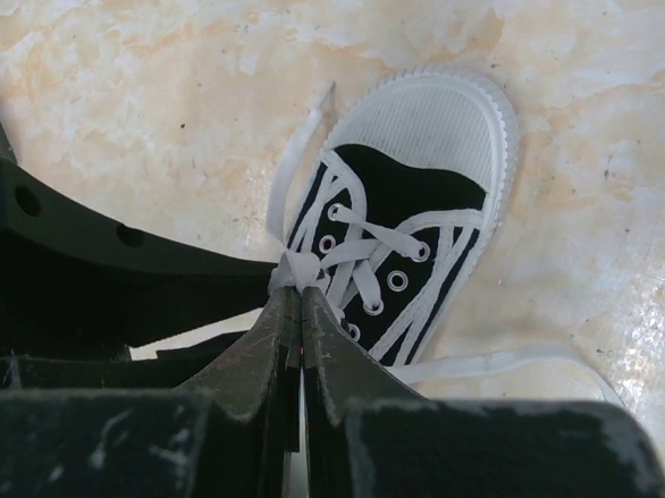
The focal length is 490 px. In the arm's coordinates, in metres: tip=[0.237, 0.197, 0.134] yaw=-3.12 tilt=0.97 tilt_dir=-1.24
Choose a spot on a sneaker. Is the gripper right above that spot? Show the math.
Sneaker: pixel (395, 225)
Going straight down, the gripper lands at: (363, 283)
Error right in the picture ~ 0.012 m
Error up in the picture ~ 0.025 m
Picture right, in the arm's axes = (cos(yaw), sin(yaw)) = (cos(-3.12), sin(-3.12)) = (-1.000, -0.022)
Picture up, in the arm's axes = (-sin(yaw), cos(yaw)) = (0.022, -1.000)
Move = error right * picture right + error up * picture up = 0.012 * (-1.000, -0.022) + 0.025 * (0.022, -1.000) = (-0.011, -0.025) m
Goal = tip + move = (0.237, 0.197) + (-0.011, -0.025) = (0.226, 0.172) m
Distance to move = sqrt((-0.011)**2 + (-0.025)**2) = 0.027 m
Lined up (within 0.02 m)? 0.027 >= 0.02, so no
